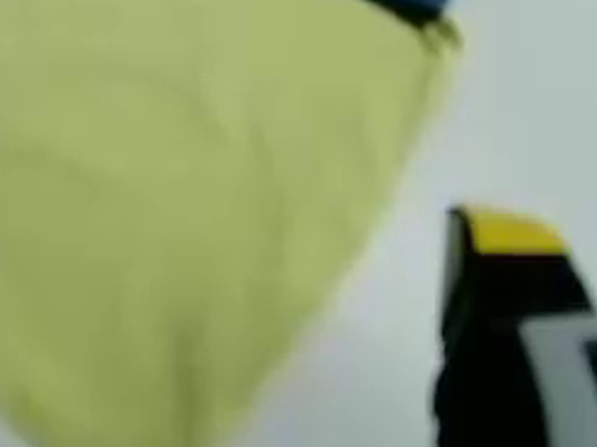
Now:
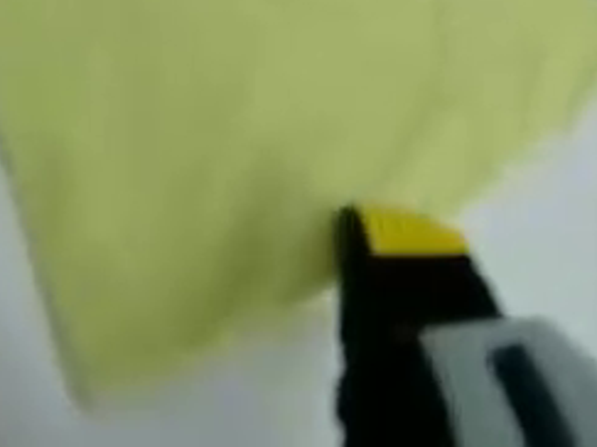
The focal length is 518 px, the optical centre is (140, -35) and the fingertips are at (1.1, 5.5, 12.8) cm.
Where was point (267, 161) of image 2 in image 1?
[171, 310]
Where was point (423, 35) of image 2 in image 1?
[249, 158]
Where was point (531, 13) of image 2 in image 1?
[339, 82]
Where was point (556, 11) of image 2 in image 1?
[362, 62]
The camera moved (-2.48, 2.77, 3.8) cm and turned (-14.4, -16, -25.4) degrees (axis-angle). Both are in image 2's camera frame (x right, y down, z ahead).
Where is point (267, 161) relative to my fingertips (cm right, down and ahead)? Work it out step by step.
Match in image 1: (171, 310)
Lens distortion: too large to triangulate
Depth by eye ~ 12.8 cm
Right of the camera ~ 3.4 cm
Down from the camera ~ 5.2 cm
Offset = (right, down, depth) - fingertips = (3.4, 5.2, 12.8) - (1.1, 5.5, 12.8) = (2.3, -0.3, 0.0) cm
Between the fingers? maybe
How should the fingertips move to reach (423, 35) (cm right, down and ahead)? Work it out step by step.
Match in image 1: (249, 158)
Lens distortion: too large to triangulate
Depth by eye ~ 14.9 cm
Right of the camera ~ 9.2 cm
Down from the camera ~ 2.3 cm
Offset = (right, down, depth) - fingertips = (9.2, 2.3, 14.9) - (1.1, 5.5, 12.8) = (8.1, -3.2, 2.1) cm
Between the fingers? no
